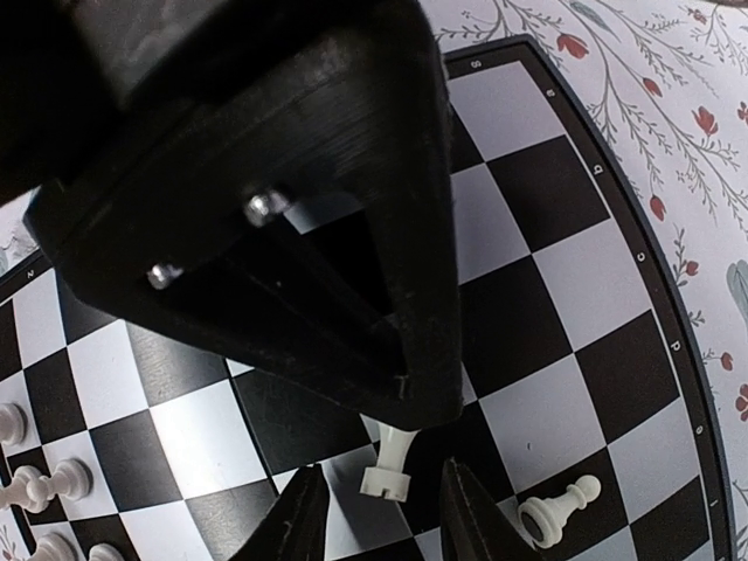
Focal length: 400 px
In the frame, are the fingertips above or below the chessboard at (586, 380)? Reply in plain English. In the frame, the fingertips are below the chessboard at (586, 380).
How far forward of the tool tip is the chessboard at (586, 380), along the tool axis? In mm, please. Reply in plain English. The forward offset of the chessboard at (586, 380) from the gripper's fingertips along the gripper's pointing direction is 18 millimeters.
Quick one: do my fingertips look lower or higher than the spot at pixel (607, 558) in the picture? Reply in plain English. The fingertips are higher in the picture.
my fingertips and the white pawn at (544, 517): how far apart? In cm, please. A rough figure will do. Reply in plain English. Distance from the claw tips to the white pawn at (544, 517) is estimated at 4 centimeters.
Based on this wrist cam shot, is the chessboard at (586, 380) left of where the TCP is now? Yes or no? No
